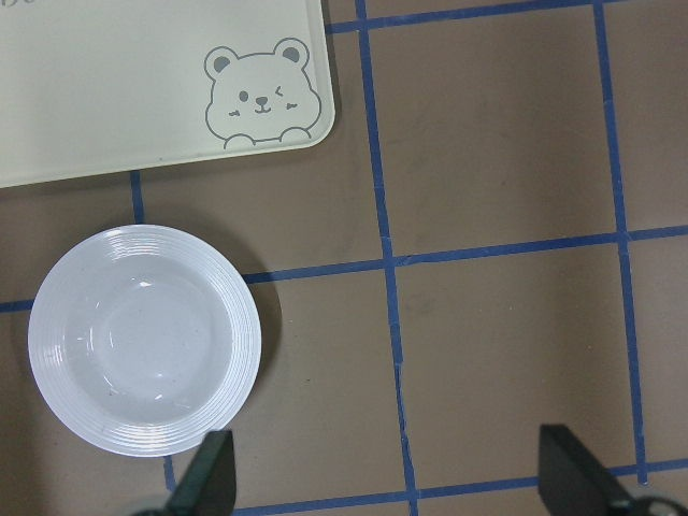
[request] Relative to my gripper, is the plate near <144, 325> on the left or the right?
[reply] left
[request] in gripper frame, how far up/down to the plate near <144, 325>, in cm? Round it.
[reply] 5 cm down
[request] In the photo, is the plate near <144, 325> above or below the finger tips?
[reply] above
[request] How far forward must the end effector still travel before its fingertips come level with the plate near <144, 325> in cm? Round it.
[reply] 34 cm
